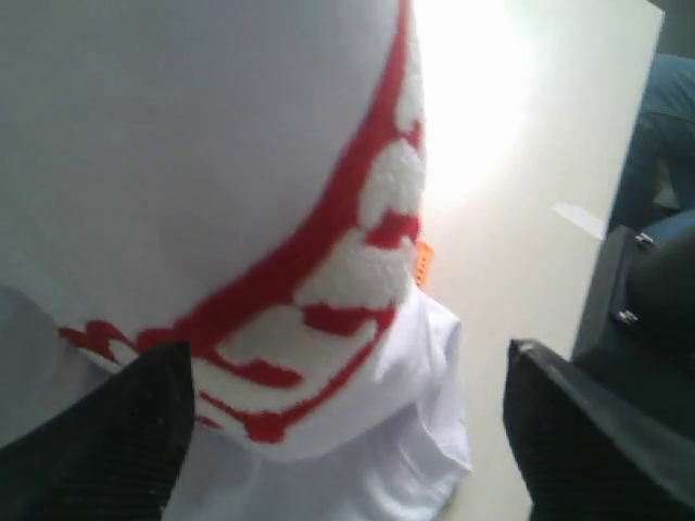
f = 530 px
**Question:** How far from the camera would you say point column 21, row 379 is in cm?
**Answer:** 24.7

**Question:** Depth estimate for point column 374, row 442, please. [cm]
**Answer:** 28.0

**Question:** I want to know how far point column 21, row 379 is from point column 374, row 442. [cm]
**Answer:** 17.2

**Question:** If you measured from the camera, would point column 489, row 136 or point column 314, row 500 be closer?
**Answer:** point column 314, row 500

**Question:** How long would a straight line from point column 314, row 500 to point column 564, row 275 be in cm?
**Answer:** 22.9

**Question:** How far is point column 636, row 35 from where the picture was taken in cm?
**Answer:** 58.4

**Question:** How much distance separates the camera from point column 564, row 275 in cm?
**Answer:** 37.8

